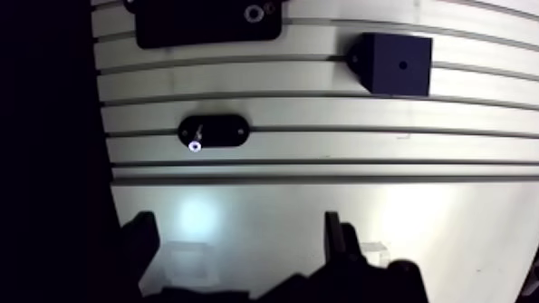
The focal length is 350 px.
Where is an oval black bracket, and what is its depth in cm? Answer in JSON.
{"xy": [206, 131], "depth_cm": 46.6}
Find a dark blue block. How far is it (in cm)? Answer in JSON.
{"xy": [388, 57], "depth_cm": 38.2}
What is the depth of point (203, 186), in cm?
50.7
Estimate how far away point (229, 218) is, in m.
0.53
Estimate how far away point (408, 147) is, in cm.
50.4
